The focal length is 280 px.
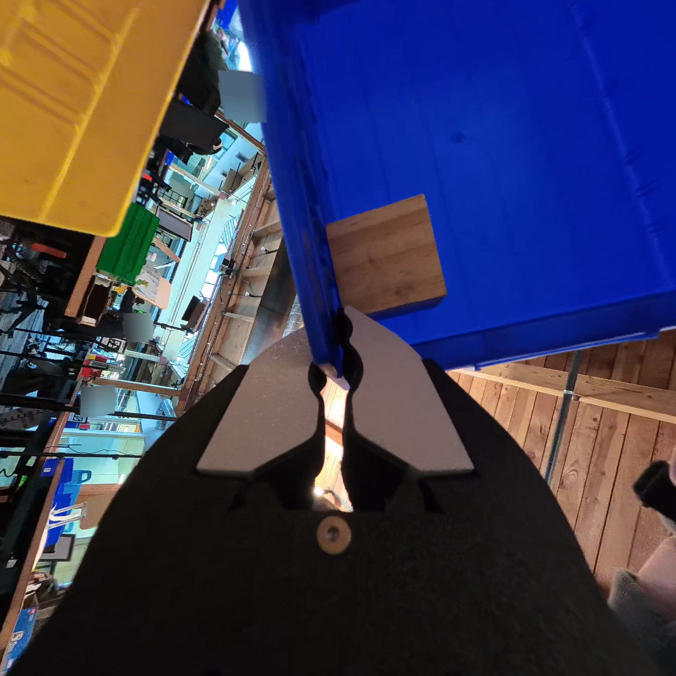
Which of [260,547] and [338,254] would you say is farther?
[338,254]

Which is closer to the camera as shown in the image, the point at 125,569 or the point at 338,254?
the point at 125,569

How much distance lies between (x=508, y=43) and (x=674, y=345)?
256.9 centimetres

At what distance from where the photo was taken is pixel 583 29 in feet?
0.571

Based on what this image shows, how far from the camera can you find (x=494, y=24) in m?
0.184

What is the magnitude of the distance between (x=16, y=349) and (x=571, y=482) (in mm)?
6274

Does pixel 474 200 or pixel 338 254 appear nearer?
pixel 338 254

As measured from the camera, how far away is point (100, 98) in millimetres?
135

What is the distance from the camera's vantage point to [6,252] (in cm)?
225.9

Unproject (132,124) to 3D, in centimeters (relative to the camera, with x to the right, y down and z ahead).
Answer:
(-10.5, -10.9, 14.5)

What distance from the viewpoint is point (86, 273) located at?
101.3 centimetres

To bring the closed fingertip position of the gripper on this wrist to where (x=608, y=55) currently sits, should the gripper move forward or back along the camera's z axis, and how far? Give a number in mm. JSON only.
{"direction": "forward", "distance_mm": 23}

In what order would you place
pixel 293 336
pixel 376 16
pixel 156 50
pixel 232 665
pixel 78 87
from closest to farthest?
pixel 232 665 → pixel 293 336 → pixel 78 87 → pixel 156 50 → pixel 376 16

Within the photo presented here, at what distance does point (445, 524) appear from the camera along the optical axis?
0.166 ft

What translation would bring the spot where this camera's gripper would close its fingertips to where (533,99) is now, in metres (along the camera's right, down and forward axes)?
(0.124, -0.140, 0.035)

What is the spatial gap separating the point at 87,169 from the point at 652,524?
8.863 ft

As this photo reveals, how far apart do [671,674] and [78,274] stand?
1.555 metres

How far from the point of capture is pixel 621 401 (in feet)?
5.336

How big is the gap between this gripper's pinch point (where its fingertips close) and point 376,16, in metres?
0.223

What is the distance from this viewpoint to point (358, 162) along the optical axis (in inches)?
7.56

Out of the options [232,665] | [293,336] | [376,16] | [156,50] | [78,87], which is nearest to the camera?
[232,665]

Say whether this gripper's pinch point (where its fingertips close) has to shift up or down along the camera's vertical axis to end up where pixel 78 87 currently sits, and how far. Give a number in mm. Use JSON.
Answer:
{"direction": "up", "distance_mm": 104}

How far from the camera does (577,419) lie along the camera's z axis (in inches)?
78.87

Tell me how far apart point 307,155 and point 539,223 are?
0.145 metres

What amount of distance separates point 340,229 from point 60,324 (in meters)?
4.059

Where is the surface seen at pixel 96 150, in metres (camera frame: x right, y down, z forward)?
(-0.116, -0.090, 0.136)

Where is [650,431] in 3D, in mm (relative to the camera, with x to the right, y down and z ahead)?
(1920, 577, 1743)
